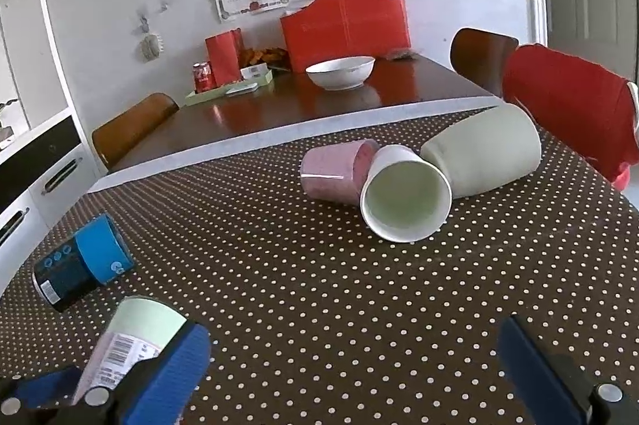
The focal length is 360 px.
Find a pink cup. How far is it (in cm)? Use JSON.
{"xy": [334, 171], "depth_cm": 34.1}
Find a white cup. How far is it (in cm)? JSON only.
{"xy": [405, 200], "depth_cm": 31.7}
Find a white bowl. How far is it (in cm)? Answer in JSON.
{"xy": [350, 73], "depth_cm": 77.9}
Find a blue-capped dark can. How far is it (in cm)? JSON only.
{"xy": [93, 257], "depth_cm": 29.1}
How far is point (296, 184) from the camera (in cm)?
43.5
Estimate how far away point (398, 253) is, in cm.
30.2
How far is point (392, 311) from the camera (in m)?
0.251
